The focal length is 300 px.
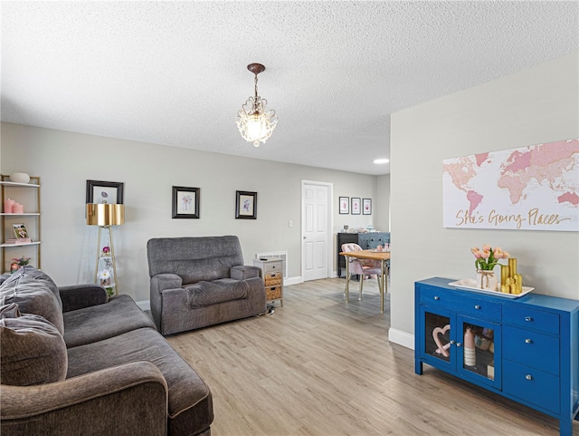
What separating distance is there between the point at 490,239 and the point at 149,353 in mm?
2634

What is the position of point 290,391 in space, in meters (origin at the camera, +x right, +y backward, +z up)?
(0.01, -2.22, -1.29)

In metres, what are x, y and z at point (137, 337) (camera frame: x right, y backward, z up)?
(-1.06, -2.07, -0.83)

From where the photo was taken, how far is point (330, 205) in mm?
6613

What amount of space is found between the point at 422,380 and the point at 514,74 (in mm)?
2474

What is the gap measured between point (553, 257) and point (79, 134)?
5.07 meters

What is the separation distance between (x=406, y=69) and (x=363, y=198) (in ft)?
17.0

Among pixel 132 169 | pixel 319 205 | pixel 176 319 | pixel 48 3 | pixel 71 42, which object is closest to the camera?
pixel 48 3

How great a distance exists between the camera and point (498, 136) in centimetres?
235

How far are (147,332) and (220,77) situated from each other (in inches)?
79.6

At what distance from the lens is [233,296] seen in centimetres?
370

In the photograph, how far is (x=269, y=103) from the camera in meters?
2.91

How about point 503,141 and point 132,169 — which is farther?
point 132,169

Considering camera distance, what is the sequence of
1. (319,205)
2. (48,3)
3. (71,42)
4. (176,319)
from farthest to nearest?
(319,205)
(176,319)
(71,42)
(48,3)

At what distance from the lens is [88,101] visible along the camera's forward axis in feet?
9.20

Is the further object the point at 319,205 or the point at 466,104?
the point at 319,205

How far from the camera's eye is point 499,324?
6.57 feet

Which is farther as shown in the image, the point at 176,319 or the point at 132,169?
the point at 132,169

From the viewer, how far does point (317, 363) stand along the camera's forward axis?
2.65 metres

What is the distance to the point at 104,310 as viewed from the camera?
2693 mm

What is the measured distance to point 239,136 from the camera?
159 inches

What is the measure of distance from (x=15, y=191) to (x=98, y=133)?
1.12 metres

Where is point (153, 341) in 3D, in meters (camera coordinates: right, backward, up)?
(-0.92, -2.00, -0.83)
